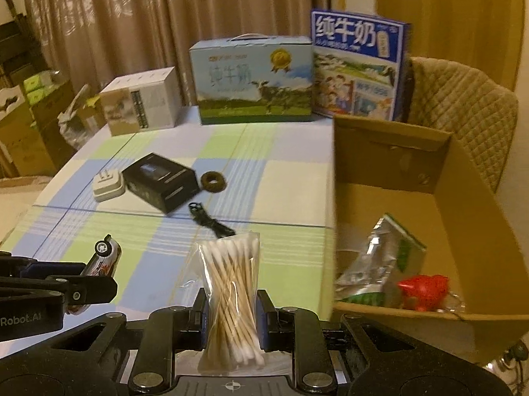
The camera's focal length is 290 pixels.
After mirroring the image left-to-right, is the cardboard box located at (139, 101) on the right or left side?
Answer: right
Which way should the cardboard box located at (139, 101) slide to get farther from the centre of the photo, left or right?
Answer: left
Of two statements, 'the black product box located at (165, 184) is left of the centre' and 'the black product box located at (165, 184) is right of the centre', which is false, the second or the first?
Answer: the second
